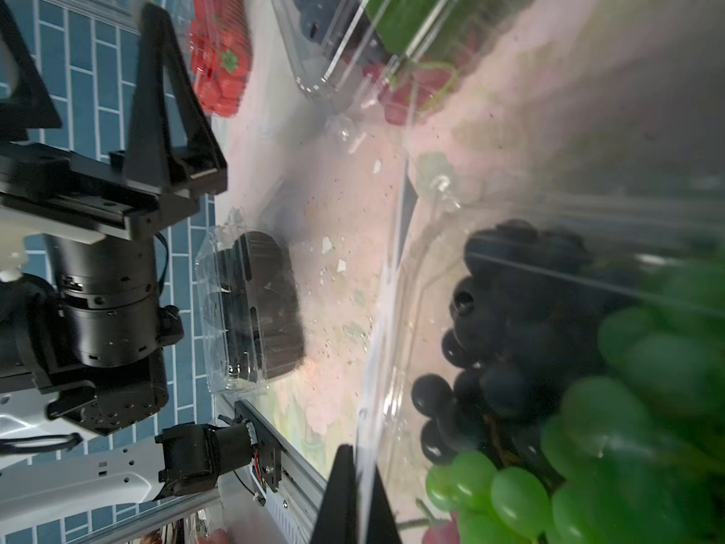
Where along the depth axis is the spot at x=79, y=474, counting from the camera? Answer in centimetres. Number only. 31.8
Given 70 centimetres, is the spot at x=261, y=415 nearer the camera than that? Yes
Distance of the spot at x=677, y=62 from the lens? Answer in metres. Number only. 0.129
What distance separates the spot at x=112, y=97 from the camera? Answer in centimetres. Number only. 62.1
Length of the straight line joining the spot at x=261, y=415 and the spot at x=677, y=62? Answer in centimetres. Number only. 54.8
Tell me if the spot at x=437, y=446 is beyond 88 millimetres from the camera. Yes
